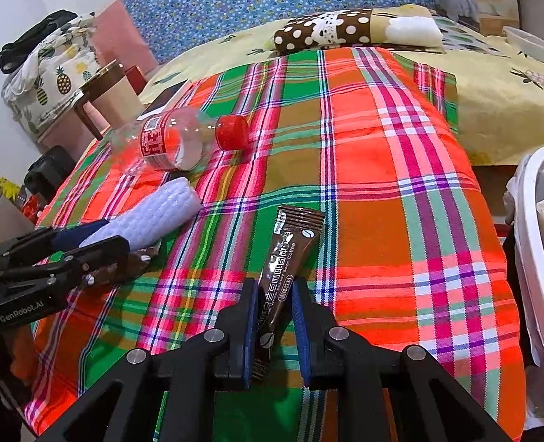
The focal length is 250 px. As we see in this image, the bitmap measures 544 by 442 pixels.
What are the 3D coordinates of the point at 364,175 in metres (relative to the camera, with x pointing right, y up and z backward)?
(0.061, 0.030, -0.158)

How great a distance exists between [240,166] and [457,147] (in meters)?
0.18

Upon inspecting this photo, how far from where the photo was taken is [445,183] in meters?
0.13

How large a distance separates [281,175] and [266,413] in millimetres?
150

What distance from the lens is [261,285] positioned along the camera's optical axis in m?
0.12

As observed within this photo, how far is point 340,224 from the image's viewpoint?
0.469ft

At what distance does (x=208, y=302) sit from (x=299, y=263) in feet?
0.19

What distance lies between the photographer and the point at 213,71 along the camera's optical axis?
2.392 feet

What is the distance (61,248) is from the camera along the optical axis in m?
0.16

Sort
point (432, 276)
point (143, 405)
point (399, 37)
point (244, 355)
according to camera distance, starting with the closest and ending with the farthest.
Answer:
point (143, 405)
point (244, 355)
point (432, 276)
point (399, 37)

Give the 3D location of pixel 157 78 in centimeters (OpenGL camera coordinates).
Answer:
(-55.7, 69.8, -101.0)

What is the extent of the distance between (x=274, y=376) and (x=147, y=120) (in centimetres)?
22.9

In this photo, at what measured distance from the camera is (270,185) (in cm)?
17.9

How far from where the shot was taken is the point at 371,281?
0.12 m

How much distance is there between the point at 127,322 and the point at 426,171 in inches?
8.84

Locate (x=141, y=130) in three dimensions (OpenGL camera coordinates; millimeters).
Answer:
(-118, 83, -200)

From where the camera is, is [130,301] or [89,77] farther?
[89,77]

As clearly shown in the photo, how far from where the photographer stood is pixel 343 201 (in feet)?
0.50

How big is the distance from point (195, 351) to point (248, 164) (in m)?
0.16

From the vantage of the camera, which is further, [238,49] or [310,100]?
[238,49]

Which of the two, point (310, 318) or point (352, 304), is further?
point (352, 304)

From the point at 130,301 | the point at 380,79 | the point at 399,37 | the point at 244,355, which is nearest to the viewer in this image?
the point at 244,355

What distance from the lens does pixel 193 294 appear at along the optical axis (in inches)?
5.69
